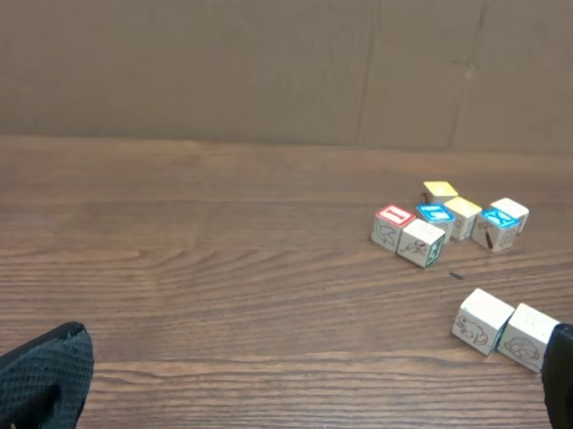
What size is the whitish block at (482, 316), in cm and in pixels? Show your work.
Physical span ≈ 3.9 cm
Edge pixels: (468, 342), (494, 297)
Span in the image = √((494 − 468)² + (342 − 297)²) = 52 px
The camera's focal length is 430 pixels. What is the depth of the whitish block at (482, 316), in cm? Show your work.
Distance from the camera = focal length × physical span / span in the image = 430 × 3.9 / 52 = 32.2 cm
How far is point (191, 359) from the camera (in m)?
0.291
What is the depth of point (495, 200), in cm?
53.0
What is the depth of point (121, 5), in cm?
52.3
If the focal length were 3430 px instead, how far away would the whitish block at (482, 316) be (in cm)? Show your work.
Distance from the camera = focal length × physical span / span in the image = 3430 × 3.9 / 52 = 257.2 cm
